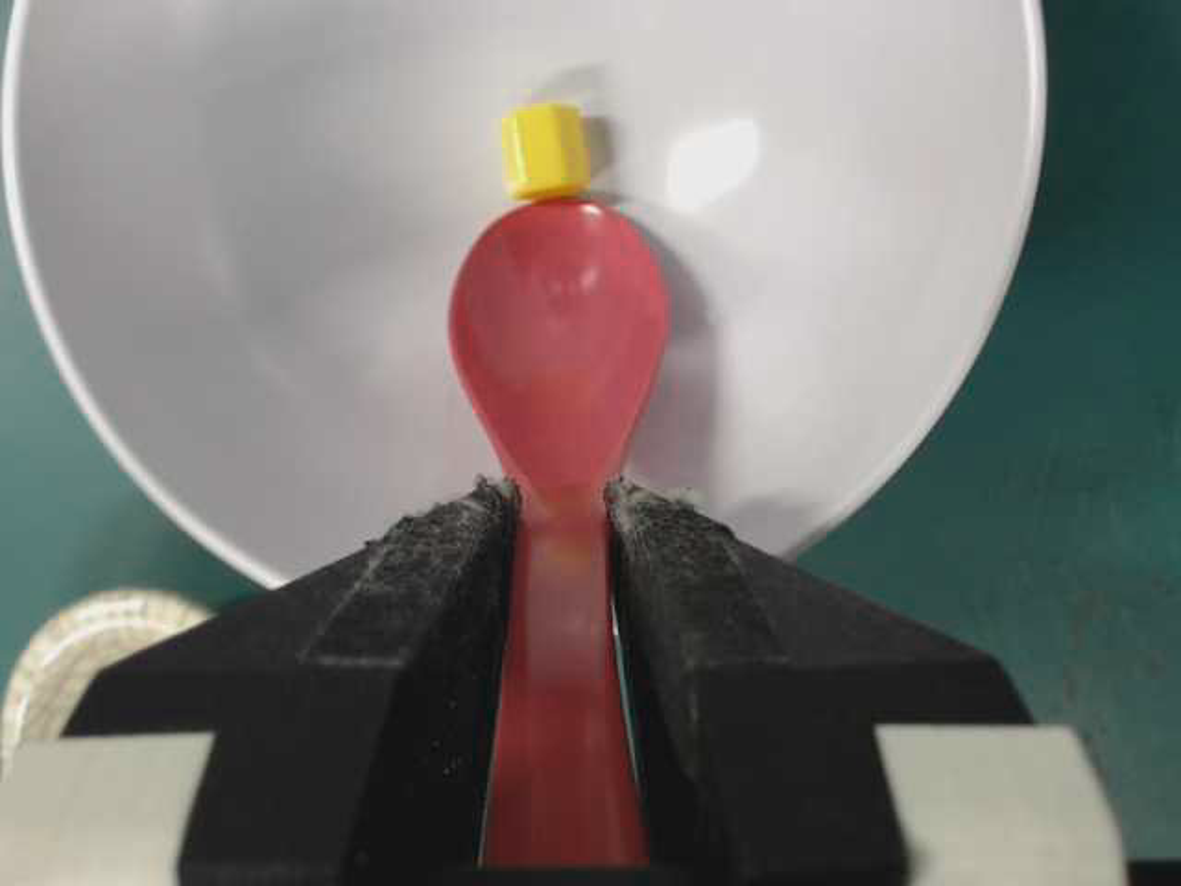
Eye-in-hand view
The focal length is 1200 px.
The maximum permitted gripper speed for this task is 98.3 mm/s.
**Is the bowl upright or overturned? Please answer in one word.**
Upright

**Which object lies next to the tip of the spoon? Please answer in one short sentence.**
A small yellow block lies next to the tip of the spoon.

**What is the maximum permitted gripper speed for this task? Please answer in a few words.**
98.3 mm/s

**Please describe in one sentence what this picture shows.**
A gripper with dark jaws holds a red spoon whose tip is beside a small yellow block inside a white bowl on a green surface.

